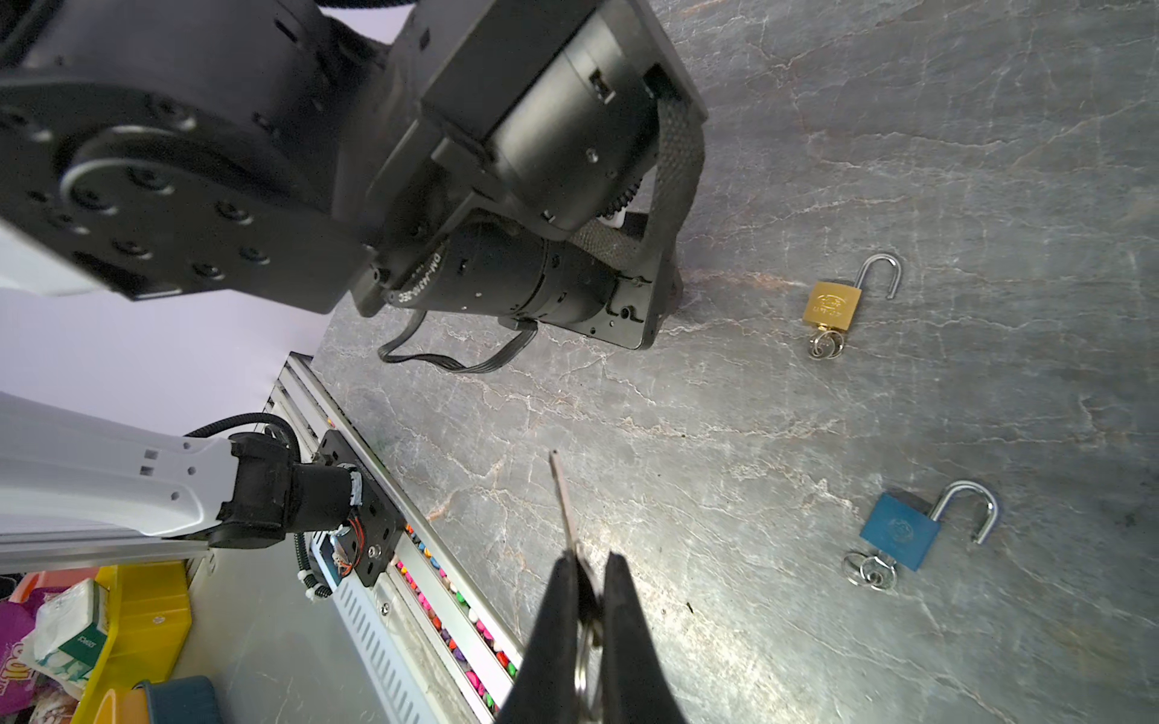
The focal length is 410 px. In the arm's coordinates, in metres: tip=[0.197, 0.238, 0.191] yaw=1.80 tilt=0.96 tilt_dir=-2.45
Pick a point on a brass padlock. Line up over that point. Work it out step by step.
Brass padlock: at (831, 304)
Spot straight below the gripper: (750, 537)
Gap right in the image ≈ 0.065 m
Gap up in the image ≈ 0.118 m
Image right, in the arm's axes = (cos(yaw), sin(yaw)) = (cos(1.80), sin(1.80)) = (-0.227, 0.974)
Image up, in the arm's axes = (-sin(yaw), cos(yaw)) = (-0.974, -0.227)
Move = gap right × image right + gap up × image up = 0.065 × (-0.227, 0.974) + 0.118 × (-0.974, -0.227) = (-0.130, 0.037) m
New position = tip + move = (0.197, 0.238) + (-0.130, 0.037) = (0.067, 0.275) m
Length of the move = √((-0.130)² + 0.037²) = 0.135 m
Already lined up (within 0.02 m)? 0.135 ≥ 0.02, so no
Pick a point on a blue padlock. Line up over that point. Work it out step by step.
Blue padlock: at (900, 530)
Spot straight below the gripper: (750, 537)
Gap right in the image ≈ 0.071 m
Gap up in the image ≈ 0.004 m
Image right, in the arm's axes = (cos(yaw), sin(yaw)) = (cos(1.80), sin(1.80)) = (-0.227, 0.974)
Image up, in the arm's axes = (-sin(yaw), cos(yaw)) = (-0.974, -0.227)
Move = gap right × image right + gap up × image up = 0.071 × (-0.227, 0.974) + 0.004 × (-0.974, -0.227) = (-0.020, 0.068) m
New position = tip + move = (0.197, 0.238) + (-0.020, 0.068) = (0.177, 0.306) m
Length of the move = √((-0.020)² + 0.068²) = 0.071 m
Already lined up (within 0.02 m)? 0.071 ≥ 0.02, so no
